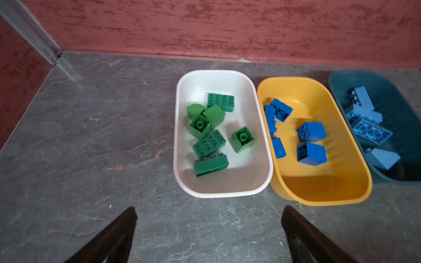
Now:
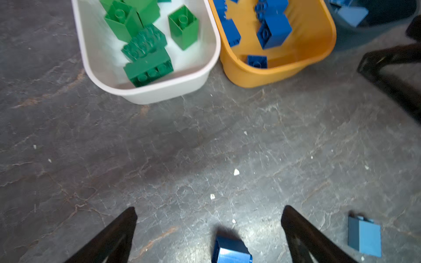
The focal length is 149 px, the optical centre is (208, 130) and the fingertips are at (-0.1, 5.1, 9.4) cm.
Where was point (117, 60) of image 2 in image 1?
[185, 149]
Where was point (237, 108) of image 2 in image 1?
[275, 215]
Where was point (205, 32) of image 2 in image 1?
[257, 147]
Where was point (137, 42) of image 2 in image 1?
[205, 143]
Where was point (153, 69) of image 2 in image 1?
[213, 168]
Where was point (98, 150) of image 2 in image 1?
[154, 223]
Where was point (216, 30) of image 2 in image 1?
[270, 158]
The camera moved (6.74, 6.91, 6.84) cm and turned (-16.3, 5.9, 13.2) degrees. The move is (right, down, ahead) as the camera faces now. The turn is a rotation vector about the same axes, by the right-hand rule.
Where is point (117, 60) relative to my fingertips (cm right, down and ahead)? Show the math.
In image 1: (185, 149)
Lens distortion: small, but non-square pixels can throw off triangulation
Estimated depth: about 23.5 cm
Right of the camera: about -14.6 cm
Down from the camera: about -10.4 cm
From the fingertips = (right, down, depth) - fingertips = (-14.6, -10.4, 23.5) - (-0.1, 5.1, 9.4) = (-14.5, -15.5, 14.1) cm
Between the fingers? no
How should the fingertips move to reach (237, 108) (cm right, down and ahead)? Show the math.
In image 1: (275, 215)
Lens distortion: small, but non-square pixels can throw off triangulation
Estimated depth: about 24.4 cm
Right of the camera: about 4.6 cm
Down from the camera: about -3.4 cm
From the fingertips = (right, down, depth) - fingertips = (4.6, -3.4, 24.4) - (-0.1, 5.1, 9.4) = (4.7, -8.5, 15.0) cm
Between the fingers? no
